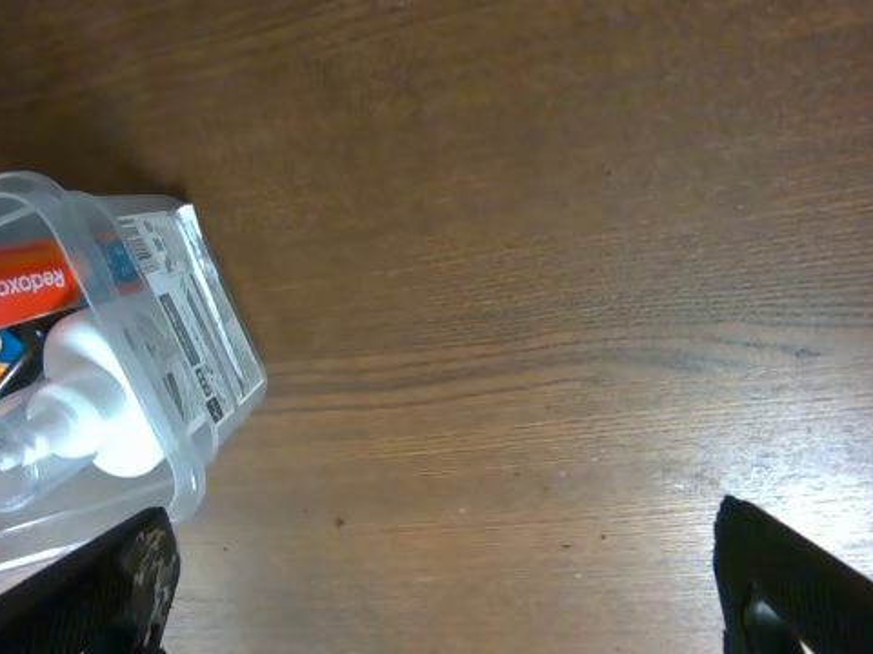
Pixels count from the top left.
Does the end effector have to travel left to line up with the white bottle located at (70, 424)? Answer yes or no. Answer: yes
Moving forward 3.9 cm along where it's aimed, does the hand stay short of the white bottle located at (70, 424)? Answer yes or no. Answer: yes
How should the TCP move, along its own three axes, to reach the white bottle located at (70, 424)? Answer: left: 11.0 cm, down: 3.3 cm, forward: 8.1 cm
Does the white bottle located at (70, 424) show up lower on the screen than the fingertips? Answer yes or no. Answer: no
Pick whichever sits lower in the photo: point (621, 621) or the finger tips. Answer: point (621, 621)
